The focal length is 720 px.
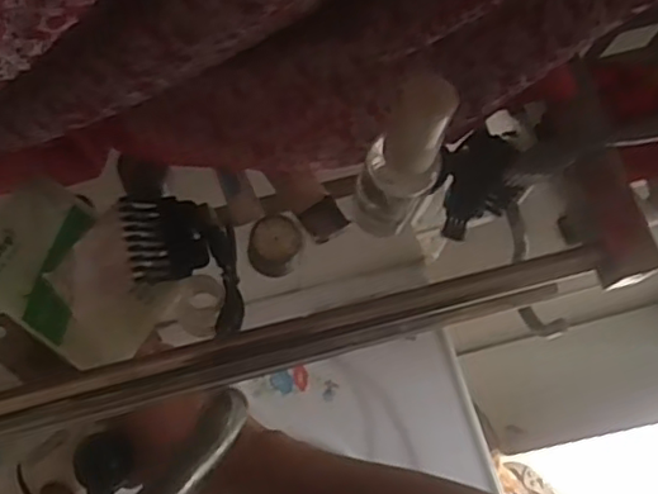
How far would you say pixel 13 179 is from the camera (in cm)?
31.3

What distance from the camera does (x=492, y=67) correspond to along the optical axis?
0.935 feet

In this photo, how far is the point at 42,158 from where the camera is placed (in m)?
0.315

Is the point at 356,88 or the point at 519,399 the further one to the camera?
the point at 519,399

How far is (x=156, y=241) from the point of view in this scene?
315mm

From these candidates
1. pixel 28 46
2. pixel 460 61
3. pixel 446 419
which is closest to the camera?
pixel 28 46

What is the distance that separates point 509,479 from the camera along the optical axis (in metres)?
1.353

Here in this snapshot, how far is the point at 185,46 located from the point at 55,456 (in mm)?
428

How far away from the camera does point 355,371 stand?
694mm

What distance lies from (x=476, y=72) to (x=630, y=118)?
5.76 inches

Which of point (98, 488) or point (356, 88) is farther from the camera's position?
point (98, 488)

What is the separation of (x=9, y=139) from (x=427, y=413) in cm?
51.2

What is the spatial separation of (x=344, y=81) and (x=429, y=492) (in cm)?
25.8

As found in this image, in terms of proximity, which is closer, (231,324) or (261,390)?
(231,324)

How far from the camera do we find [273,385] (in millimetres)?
682

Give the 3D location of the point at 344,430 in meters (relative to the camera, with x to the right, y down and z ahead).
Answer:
(0.013, 0.171, 0.676)

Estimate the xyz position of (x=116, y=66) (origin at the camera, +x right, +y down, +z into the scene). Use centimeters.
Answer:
(-6.9, -5.9, 23.0)

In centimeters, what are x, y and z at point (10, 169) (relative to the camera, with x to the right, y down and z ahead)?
(-14.2, -3.5, 31.2)

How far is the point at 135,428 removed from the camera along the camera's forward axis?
494 millimetres

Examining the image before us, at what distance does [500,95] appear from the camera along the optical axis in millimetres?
292

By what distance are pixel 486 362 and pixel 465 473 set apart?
2.513 feet

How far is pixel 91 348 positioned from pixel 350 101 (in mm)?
148

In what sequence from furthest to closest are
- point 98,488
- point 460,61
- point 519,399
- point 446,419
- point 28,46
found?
1. point 519,399
2. point 446,419
3. point 98,488
4. point 460,61
5. point 28,46
